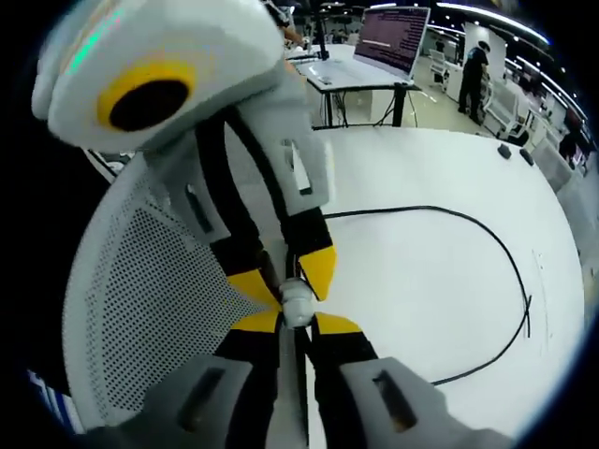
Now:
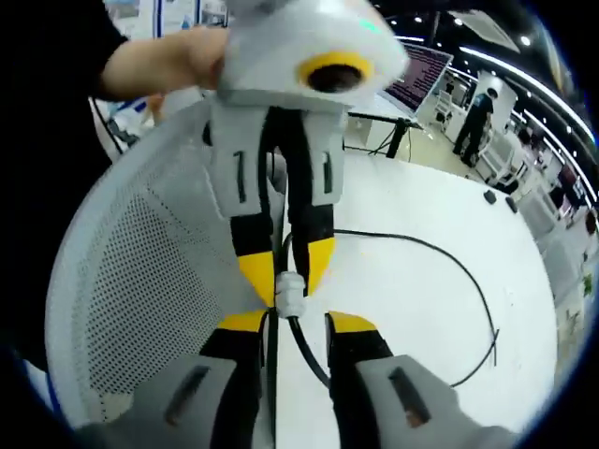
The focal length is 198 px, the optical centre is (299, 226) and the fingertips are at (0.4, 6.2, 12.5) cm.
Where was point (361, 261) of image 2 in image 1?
[381, 240]
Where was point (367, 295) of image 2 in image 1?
[392, 275]
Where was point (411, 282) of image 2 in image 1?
[437, 254]
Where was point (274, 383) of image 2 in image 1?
[304, 376]
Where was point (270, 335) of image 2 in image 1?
[292, 332]
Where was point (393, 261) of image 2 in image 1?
[416, 235]
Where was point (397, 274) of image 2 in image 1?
[421, 248]
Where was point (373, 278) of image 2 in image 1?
[397, 256]
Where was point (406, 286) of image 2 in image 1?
[432, 260]
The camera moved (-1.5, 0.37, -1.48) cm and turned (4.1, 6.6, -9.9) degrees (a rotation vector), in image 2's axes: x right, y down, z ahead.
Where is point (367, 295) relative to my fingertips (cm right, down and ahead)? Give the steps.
Match in image 1: (392, 275)
Lens distortion: too large to triangulate
Estimated depth ≈ 28.1 cm
Right of the camera ≈ 10.5 cm
Down from the camera ≈ 10.6 cm
Offset = (right, down, depth) - fingertips = (10.5, 10.6, 28.1) - (0.4, 6.2, 12.5) = (10.1, 4.4, 15.6) cm
Between the fingers? no
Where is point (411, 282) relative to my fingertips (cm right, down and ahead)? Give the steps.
Match in image 1: (437, 254)
Lens distortion: too large to triangulate
Estimated depth ≈ 29.6 cm
Right of the camera ≈ 19.4 cm
Down from the camera ≈ 9.6 cm
Offset = (right, down, depth) - fingertips = (19.4, 9.6, 29.6) - (0.4, 6.2, 12.5) = (19.0, 3.4, 17.1) cm
Between the fingers? no
